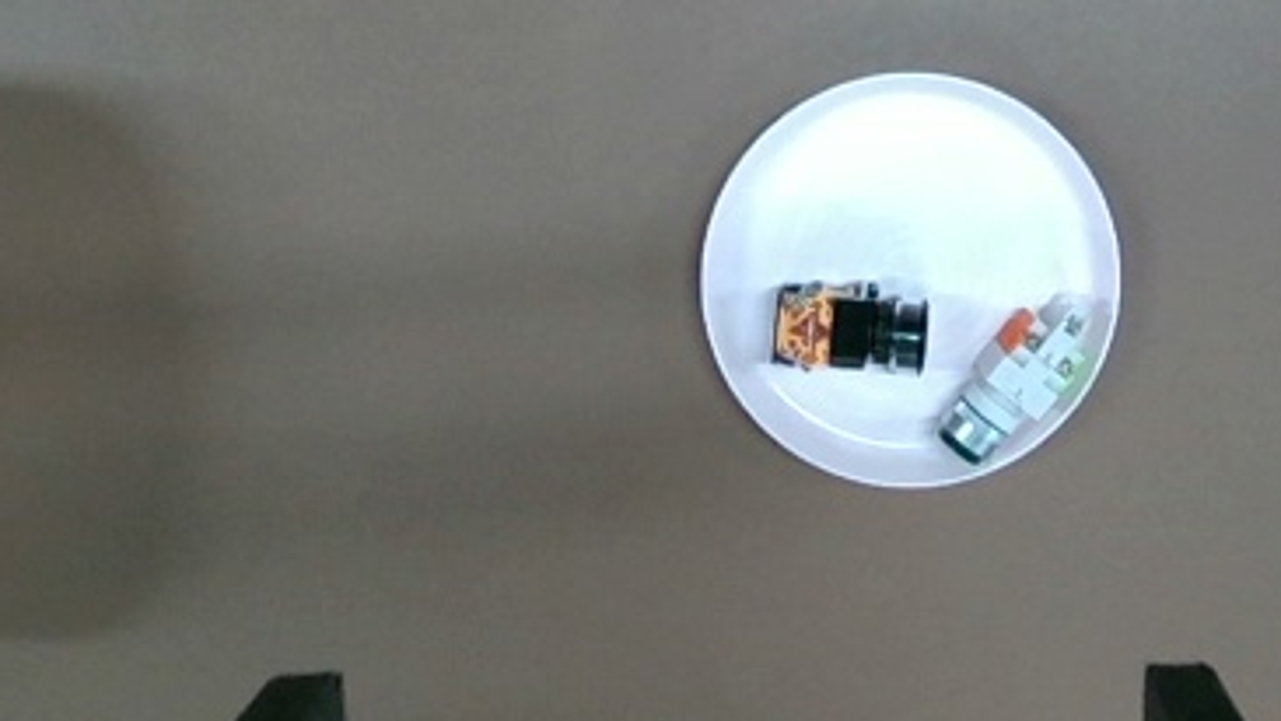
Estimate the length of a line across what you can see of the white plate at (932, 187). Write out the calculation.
True size ≈ 18.4 cm
Edges: (701, 280), (1118, 280)
Apparent size = 1118 - 701 = 417 px
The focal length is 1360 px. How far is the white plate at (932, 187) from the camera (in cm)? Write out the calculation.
Depth = focal length * true size / apparent size = 1360 * 18.4 / 417 = 60.0 cm
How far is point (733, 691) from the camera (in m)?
0.629
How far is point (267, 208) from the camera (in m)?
0.608
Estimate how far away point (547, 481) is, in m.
0.620
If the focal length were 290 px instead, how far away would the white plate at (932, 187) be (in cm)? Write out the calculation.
Depth = focal length * true size / apparent size = 290 * 18.4 / 417 = 12.8 cm
